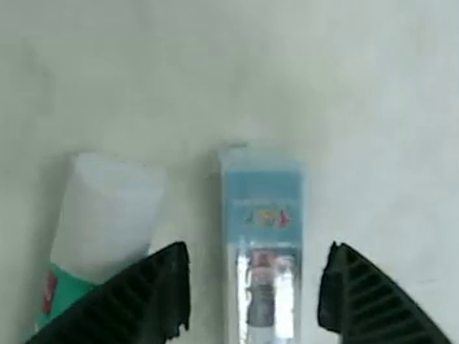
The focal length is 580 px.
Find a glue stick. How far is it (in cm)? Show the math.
Pixel: (100, 218)
Edges: (53, 239), (138, 259)
Size in pixels = sqrt((138 - 53)**2 + (259 - 239)**2) = 87 px
Physical size ~ 1.9 cm
Depth = focal length * physical size / size in pixels = 580 * 1.9 / 87 = 12.7 cm
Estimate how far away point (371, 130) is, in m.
0.131
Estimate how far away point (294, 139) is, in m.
0.131
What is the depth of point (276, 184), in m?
0.126
